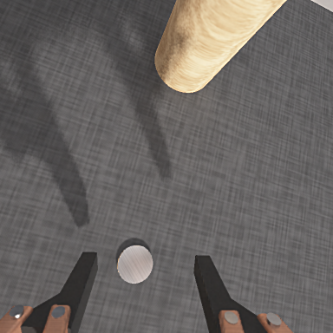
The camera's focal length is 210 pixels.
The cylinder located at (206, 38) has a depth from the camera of 11 centimeters.
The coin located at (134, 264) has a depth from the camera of 13 centimeters.
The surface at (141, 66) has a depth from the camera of 15 centimeters.
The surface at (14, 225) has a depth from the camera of 11 centimeters.
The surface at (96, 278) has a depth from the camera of 12 centimeters.
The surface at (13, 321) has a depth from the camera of 7 centimeters.
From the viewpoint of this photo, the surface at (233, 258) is 15 centimeters away.
